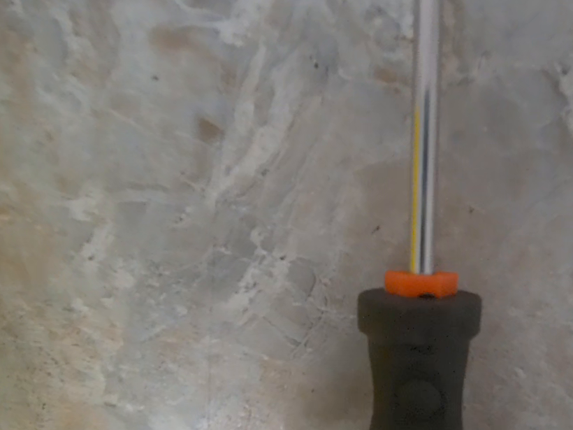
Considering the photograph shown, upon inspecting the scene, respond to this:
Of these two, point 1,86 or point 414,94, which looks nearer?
point 414,94

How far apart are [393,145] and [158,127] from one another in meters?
0.051

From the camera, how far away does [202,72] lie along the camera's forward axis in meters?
0.111

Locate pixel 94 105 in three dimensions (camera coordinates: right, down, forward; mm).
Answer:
(-38, -20, 118)

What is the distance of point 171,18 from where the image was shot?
11.2 cm

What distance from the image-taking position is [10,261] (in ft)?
0.413

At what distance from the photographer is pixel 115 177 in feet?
0.387

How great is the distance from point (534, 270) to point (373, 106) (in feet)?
0.160

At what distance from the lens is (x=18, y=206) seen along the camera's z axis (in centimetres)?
12.4

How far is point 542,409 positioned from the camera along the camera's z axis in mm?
96

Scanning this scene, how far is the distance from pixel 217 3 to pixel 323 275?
0.057 metres

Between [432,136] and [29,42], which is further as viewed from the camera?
[29,42]

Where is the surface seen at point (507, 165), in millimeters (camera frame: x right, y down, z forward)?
(47, -10, 95)

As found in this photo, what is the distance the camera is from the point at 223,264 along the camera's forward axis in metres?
0.113

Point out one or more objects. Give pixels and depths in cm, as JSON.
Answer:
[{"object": "screwdriver", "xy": [415, 407], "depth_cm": 8.3}]

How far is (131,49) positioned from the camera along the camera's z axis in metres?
0.115

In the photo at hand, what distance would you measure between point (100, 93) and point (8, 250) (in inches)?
1.59
